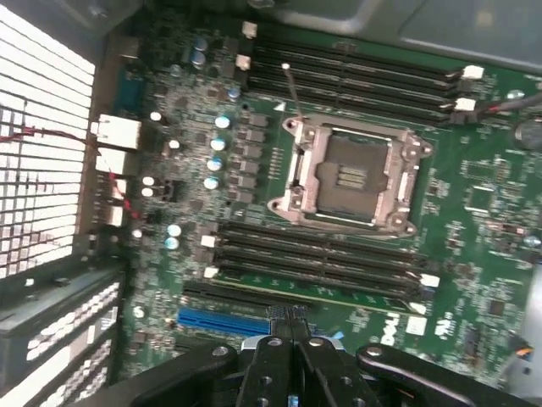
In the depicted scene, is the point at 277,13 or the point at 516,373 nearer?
the point at 277,13

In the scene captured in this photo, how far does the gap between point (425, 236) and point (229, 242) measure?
0.451 feet

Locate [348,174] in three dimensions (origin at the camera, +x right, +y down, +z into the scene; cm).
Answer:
(5.3, -2.3, 22.7)

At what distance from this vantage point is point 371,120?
22.6cm

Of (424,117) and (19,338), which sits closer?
(19,338)

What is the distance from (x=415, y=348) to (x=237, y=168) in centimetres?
18.2

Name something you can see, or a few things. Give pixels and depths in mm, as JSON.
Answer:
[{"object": "empty square processor socket", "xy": [351, 175], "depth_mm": 227}]

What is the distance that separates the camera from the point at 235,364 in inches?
3.70

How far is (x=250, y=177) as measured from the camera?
22.4cm

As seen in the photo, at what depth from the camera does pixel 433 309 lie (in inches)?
9.36

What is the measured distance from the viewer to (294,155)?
225 mm

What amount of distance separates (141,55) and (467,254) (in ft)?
0.846

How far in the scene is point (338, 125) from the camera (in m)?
0.226

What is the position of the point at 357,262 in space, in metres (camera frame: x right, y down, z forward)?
(0.060, 0.038, 0.230)

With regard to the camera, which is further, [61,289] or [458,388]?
[61,289]

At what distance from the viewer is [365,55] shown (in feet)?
0.727

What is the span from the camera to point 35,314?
0.482ft

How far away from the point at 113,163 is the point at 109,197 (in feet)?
0.087
